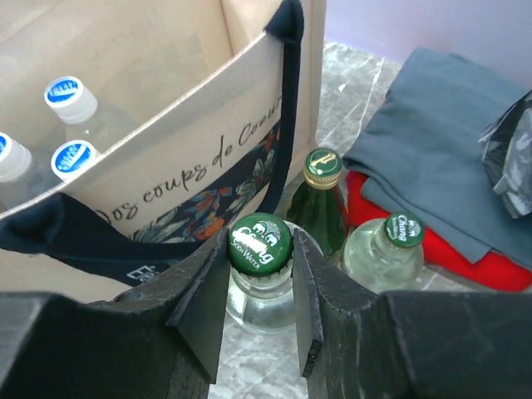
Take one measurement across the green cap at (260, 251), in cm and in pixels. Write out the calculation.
Physical size ~ 2.6 cm
Edge pixels: (260, 213), (260, 276)
Apparent size = 276 - 213 = 63 px
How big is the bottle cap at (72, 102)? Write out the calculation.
Physical size ~ 3.7 cm
Edge pixels: (53, 81), (87, 118)
Apparent size = sqrt((87 - 53)**2 + (118 - 81)**2) = 50 px
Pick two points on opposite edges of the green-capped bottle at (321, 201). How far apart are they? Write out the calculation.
Physical size ~ 4.7 cm
Edge pixels: (295, 192), (345, 210)
Apparent size = sqrt((345 - 295)**2 + (210 - 192)**2) = 53 px
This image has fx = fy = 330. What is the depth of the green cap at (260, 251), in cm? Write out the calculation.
Depth = focal length * physical size / apparent size = 330 * 2.6 / 63 = 13.6 cm
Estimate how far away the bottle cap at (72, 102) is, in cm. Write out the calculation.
Depth = focal length * physical size / apparent size = 330 * 3.7 / 50 = 24.4 cm
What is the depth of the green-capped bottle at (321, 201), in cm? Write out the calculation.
Depth = focal length * physical size / apparent size = 330 * 4.7 / 53 = 29.3 cm
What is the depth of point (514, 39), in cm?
41.8
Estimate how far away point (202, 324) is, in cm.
8.6
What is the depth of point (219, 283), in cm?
10.9
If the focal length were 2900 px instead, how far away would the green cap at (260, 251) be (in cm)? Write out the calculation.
Depth = focal length * physical size / apparent size = 2900 * 2.6 / 63 = 119.7 cm
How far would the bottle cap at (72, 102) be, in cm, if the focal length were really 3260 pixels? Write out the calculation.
Depth = focal length * physical size / apparent size = 3260 * 3.7 / 50 = 241.2 cm
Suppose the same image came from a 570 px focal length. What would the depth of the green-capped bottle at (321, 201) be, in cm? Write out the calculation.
Depth = focal length * physical size / apparent size = 570 * 4.7 / 53 = 50.5 cm
